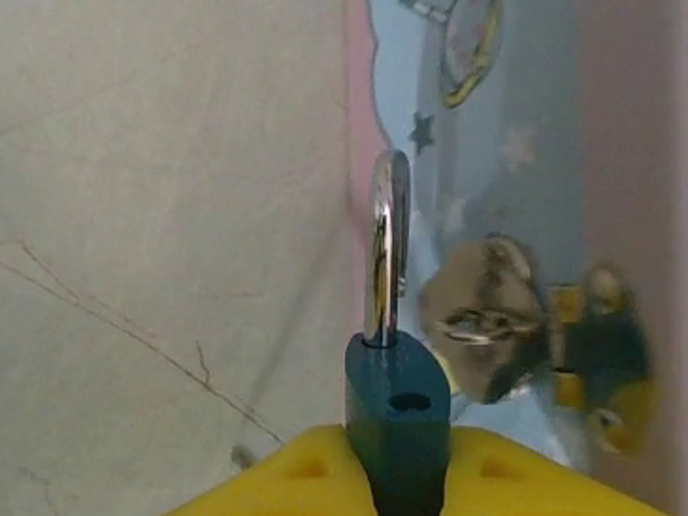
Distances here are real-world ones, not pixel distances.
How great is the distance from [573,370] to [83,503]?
3.13 inches

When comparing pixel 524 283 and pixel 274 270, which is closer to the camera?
pixel 524 283

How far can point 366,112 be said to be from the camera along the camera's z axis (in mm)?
129

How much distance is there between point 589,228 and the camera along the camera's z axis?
8.3 cm

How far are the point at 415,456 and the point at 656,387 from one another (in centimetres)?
2.7

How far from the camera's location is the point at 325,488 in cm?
7.6

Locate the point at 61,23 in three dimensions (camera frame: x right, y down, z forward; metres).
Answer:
(-0.042, -0.035, 0.111)

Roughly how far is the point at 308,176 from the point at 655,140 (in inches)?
2.73

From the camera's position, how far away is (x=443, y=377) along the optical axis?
0.279 ft

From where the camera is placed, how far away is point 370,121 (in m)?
0.127

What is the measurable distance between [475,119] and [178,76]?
0.050 meters

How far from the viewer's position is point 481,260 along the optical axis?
0.323 feet

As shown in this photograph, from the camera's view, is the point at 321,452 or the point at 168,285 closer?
the point at 321,452

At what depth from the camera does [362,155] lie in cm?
13.3

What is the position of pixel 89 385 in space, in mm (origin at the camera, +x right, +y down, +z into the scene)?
(-39, 19, 119)

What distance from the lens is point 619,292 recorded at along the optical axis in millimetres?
80

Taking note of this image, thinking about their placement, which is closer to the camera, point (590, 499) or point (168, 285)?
point (590, 499)

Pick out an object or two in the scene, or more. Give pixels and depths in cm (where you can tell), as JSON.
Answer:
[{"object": "blue padlock", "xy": [400, 424], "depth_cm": 7.7}, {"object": "silver shackle", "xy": [387, 241], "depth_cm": 9.6}, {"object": "card", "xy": [632, 81]}]
